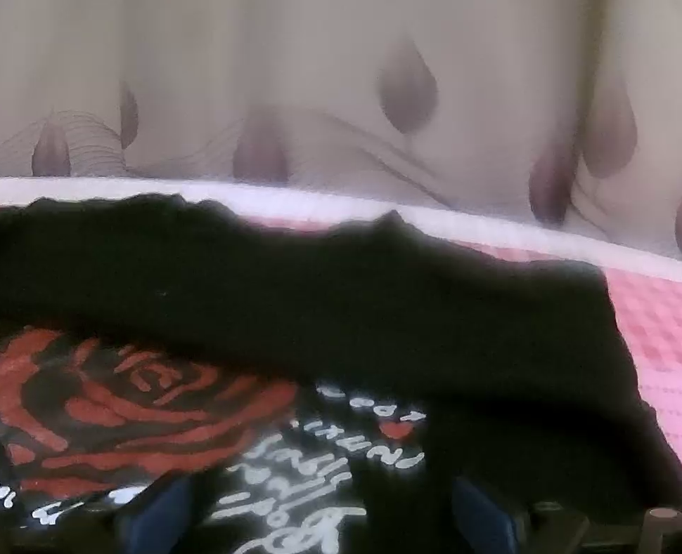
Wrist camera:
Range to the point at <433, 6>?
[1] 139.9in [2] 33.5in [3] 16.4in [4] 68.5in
3
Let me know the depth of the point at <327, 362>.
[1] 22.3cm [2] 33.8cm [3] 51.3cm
1
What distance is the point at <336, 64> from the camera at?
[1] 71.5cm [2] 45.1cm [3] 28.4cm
2
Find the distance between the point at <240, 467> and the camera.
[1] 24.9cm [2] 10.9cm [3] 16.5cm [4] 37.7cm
3
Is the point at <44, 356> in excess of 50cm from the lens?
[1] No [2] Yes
1
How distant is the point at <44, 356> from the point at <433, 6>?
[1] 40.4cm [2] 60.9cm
1
